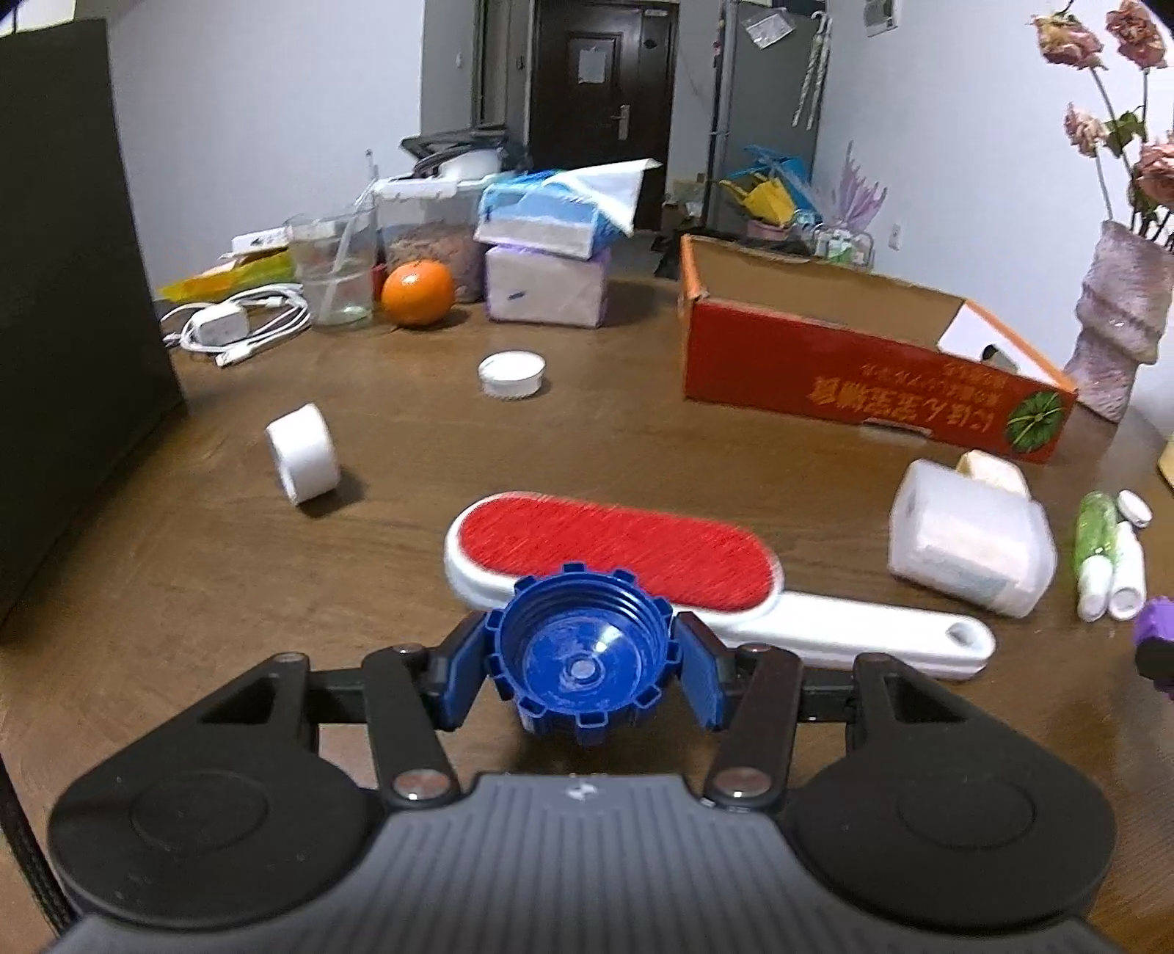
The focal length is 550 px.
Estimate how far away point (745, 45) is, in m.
2.03
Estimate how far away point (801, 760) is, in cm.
16.3
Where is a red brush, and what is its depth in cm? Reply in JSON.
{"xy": [711, 568], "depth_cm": 19.7}
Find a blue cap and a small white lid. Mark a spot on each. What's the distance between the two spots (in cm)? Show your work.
Blue cap: at (585, 650), depth ≈ 15.0 cm
Small white lid: at (511, 376), depth ≈ 34.2 cm
Offset in the image plane ≈ 12.6 cm
Depth offset = 34.2 − 15.0 = 19.2 cm
Total distance = √(offset in the image plane² + depth offset²) = √(12.6² + 19.2²) = 23.0 cm
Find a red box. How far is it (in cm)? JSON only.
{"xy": [792, 336], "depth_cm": 31.6}
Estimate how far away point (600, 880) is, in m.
0.04
